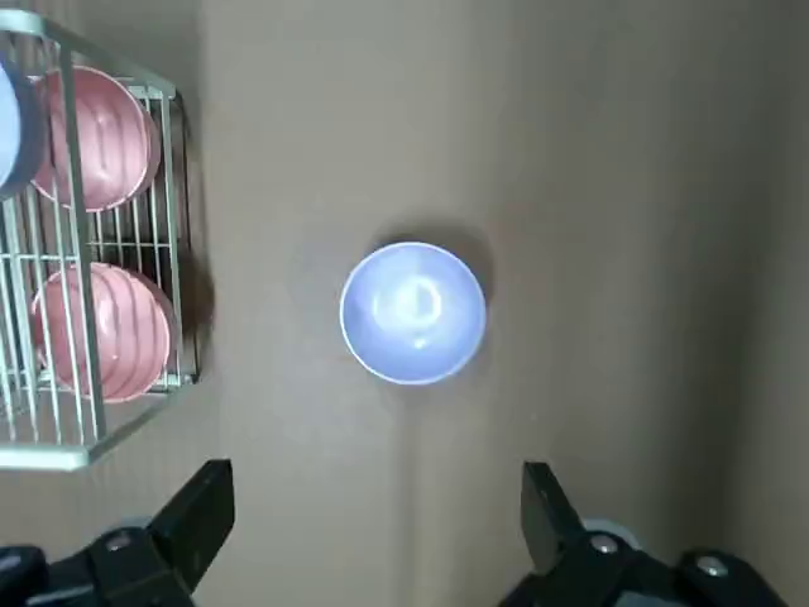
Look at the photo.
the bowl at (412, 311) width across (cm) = 14.2
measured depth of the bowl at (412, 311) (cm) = 51.0
